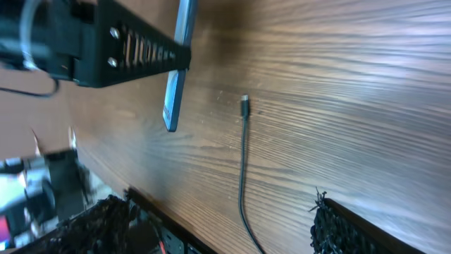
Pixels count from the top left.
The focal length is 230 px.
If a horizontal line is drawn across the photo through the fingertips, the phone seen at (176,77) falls above it.
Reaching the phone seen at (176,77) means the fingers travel 46 millimeters to the left, 22 millimeters up and 145 millimeters forward.
